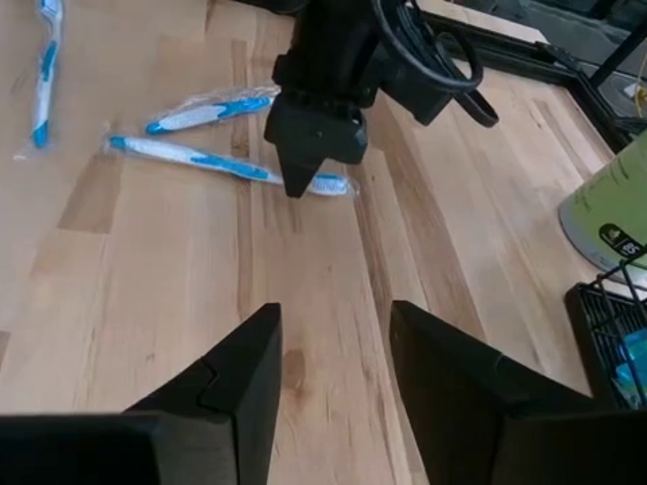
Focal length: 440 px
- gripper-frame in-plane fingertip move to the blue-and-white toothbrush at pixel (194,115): 100 mm left and 29 mm up
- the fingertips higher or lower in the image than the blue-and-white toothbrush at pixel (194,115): lower
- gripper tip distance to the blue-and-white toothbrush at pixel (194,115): 298 mm
